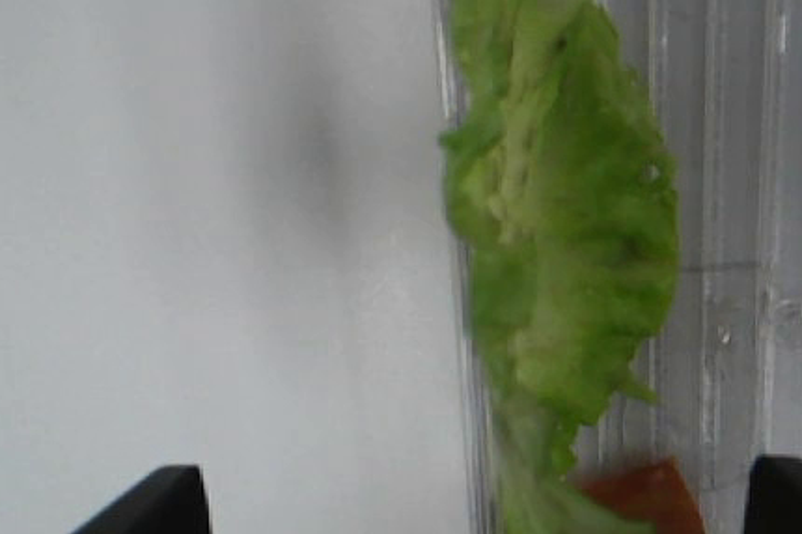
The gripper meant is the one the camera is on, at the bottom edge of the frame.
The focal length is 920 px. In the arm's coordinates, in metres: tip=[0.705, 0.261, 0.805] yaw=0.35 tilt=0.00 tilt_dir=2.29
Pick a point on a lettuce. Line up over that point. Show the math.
Lettuce: pixel (562, 251)
Going straight down, the gripper lands at: (468, 308)
Error right in the image ~ 0.017 m
Error up in the image ~ 0.017 m
Image right, in the arm's axes = (cos(yaw), sin(yaw)) = (cos(0.35), sin(0.35)) = (0.939, 0.343)
Image up, in the arm's axes = (-sin(yaw), cos(yaw)) = (-0.343, 0.939)
Move = error right * image right + error up * image up = 0.017 * (0.939, 0.343) + 0.017 * (-0.343, 0.939) = (0.010, 0.022) m
Target = tip + move = (0.705, 0.261) + (0.010, 0.022) = (0.715, 0.283) m
Length of the move = sqrt(0.010**2 + 0.022**2) = 0.024 m
Lined up to begin with (within 0.02 m)? 0.024 >= 0.02, so no
